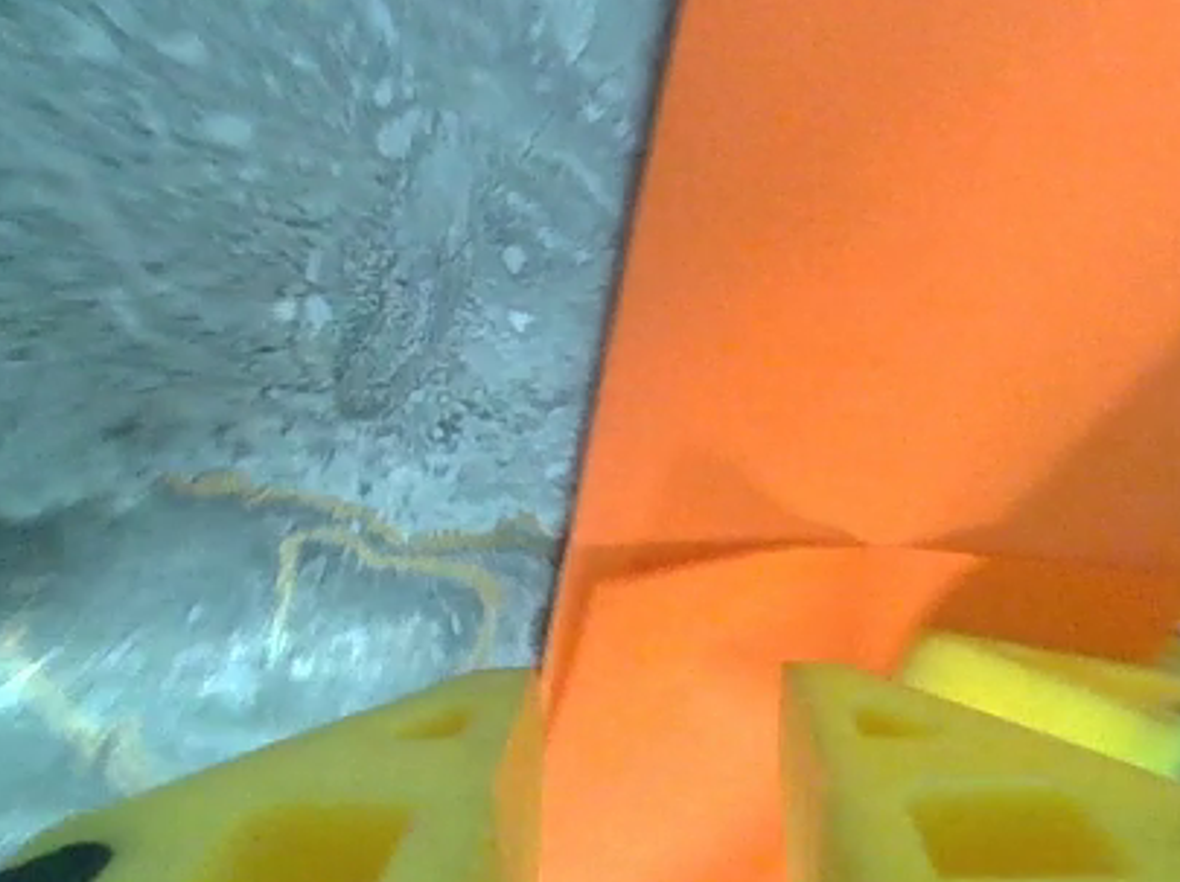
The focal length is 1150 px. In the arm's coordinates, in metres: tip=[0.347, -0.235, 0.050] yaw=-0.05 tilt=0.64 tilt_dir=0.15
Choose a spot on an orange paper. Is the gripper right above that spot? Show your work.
Orange paper: at (930, 353)
Spot straight below the gripper: (445, 535)
Error right in the picture ≈ 0.071 m
Error up in the picture ≈ 0.006 m
Picture right, in the arm's axes = (cos(yaw), sin(yaw)) = (cos(-0.05), sin(-0.05)) = (0.999, -0.050)
Picture up, in the arm's axes = (-sin(yaw), cos(yaw)) = (0.050, 0.999)
Move = error right × picture right + error up × picture up = 0.071 × (0.999, -0.050) + 0.006 × (0.050, 0.999) = (0.071, 0.002) m
New position = tip + move = (0.347, -0.235) + (0.071, 0.002) = (0.418, -0.233) m
Length of the move = √(0.071² + 0.002²) = 0.071 m
Lined up (within 0.02 m)? 0.071 ≥ 0.02, so no
